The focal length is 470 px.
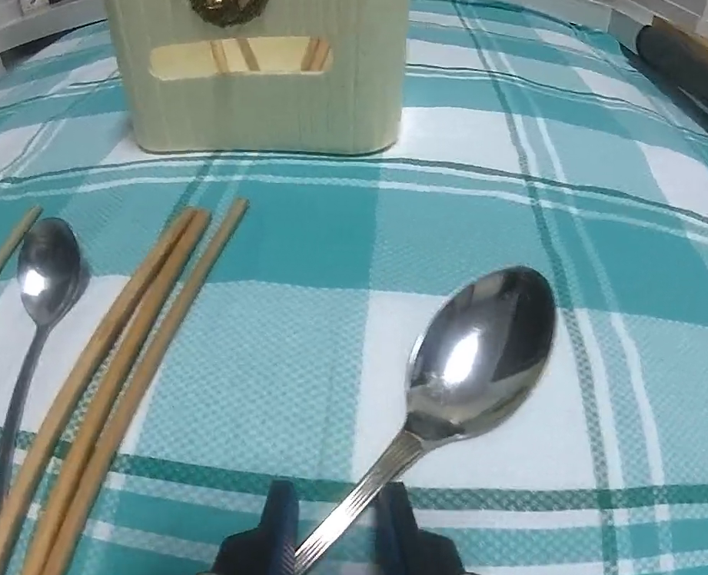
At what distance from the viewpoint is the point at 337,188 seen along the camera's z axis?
0.733 ft

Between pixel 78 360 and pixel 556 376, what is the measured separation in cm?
16.5

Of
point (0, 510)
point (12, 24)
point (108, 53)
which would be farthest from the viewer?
point (12, 24)

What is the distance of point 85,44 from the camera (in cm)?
51.4

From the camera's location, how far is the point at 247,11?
19.1 cm

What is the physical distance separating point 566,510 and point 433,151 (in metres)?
0.195

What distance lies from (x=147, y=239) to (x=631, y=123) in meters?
0.358

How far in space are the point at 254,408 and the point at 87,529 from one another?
0.064 meters

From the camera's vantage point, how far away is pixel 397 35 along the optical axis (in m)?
0.212

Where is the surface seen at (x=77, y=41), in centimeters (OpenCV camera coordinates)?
(-38.9, -38.0, 53.7)

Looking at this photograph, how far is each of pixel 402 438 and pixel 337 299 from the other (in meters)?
0.061

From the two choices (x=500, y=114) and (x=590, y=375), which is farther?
(x=500, y=114)

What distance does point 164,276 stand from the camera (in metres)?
0.174

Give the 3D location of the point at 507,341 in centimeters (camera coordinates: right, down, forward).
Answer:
(4.5, 1.5, 13.2)

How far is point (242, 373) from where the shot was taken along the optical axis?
0.487ft

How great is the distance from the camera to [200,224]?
0.647 ft

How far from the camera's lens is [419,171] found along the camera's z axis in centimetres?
23.6

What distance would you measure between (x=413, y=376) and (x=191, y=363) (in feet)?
0.242

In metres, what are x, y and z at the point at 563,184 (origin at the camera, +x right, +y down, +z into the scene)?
(0.114, -0.060, 0.238)

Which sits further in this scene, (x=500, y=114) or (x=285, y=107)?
(x=500, y=114)

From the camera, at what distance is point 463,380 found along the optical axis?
0.130m

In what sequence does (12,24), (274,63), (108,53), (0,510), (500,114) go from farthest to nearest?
(12,24)
(108,53)
(500,114)
(274,63)
(0,510)
